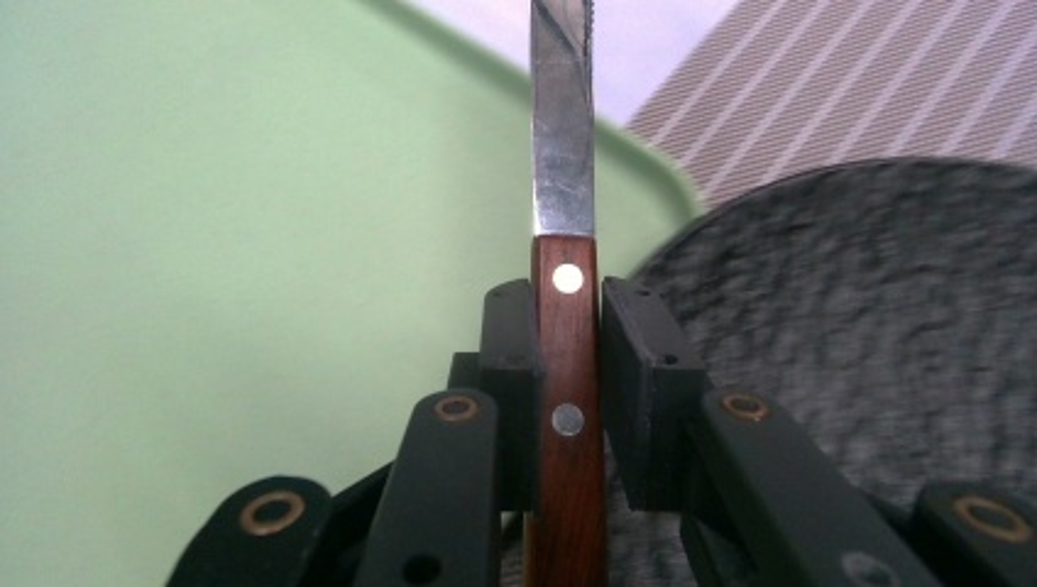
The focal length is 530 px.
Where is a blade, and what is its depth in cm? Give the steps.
Position in the image: (563, 101)
Edge pixels: (535, 117), (593, 116)
Size in pixels = sqrt((593 - 535)**2 + (117 - 116)**2) = 58 px
Physical size ~ 1.1 cm
Depth = focal length * physical size / size in pixels = 530 * 1.1 / 58 = 10.1 cm
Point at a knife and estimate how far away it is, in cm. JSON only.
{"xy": [566, 519], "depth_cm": 8.6}
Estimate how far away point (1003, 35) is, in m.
0.18
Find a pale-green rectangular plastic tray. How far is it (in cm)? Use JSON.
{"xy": [265, 150], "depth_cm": 20.4}
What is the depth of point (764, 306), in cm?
14.6
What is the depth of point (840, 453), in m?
0.14
